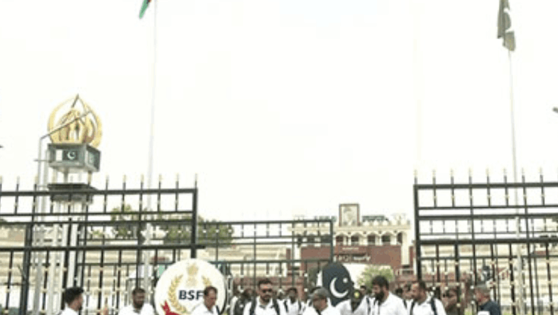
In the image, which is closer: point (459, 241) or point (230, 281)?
point (459, 241)

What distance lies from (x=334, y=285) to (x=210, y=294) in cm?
203

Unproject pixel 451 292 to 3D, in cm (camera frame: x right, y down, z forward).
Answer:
(299, 234, 981)

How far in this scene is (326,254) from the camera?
54030 millimetres

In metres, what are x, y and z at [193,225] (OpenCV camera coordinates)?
(-1.44, 1.16, 10.24)

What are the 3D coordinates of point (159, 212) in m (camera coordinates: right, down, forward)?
(-1.97, 0.93, 10.02)

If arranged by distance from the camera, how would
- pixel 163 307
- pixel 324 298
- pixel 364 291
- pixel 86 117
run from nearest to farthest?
1. pixel 324 298
2. pixel 163 307
3. pixel 364 291
4. pixel 86 117

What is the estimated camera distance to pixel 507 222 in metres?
11.7

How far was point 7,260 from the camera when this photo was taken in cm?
3392

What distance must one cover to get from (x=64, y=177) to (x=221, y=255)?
120ft

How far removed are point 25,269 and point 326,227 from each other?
51.9 metres

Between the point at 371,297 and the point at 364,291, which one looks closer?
the point at 371,297

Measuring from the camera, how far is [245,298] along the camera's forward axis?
11.5m

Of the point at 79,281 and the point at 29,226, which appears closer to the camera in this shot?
the point at 29,226

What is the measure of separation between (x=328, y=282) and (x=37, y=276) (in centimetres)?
821

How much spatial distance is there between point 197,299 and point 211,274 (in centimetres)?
44

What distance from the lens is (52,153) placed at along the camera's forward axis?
16563 mm

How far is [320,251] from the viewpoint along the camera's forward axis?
1771 inches

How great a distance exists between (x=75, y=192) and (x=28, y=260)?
190 cm

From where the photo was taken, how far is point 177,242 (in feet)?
35.2

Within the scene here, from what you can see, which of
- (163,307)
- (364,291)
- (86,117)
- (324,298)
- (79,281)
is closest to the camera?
(324,298)

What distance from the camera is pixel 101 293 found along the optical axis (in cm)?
1020

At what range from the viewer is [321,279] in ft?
30.1
